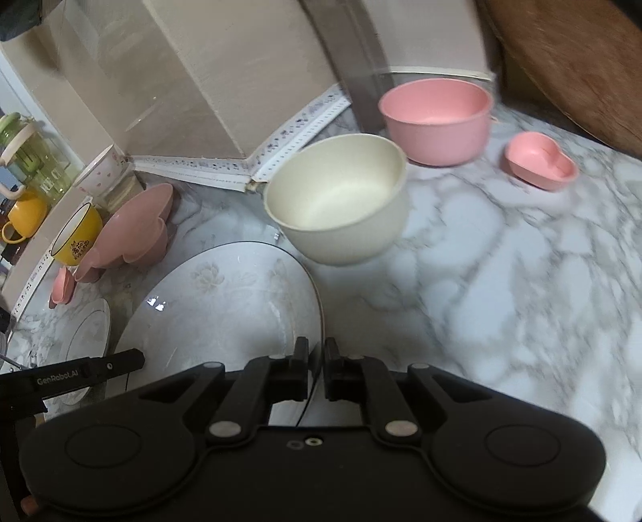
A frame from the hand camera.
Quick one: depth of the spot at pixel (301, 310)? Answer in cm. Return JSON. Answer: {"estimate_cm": 17.1}
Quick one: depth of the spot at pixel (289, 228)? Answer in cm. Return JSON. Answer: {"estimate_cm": 19.1}
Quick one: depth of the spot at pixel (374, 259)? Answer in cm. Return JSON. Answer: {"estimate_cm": 22.5}
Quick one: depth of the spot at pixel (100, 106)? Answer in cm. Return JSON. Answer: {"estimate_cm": 35.4}
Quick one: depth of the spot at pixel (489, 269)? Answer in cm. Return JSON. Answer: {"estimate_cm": 18.5}
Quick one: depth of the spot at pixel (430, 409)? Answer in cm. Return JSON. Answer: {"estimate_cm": 6.8}
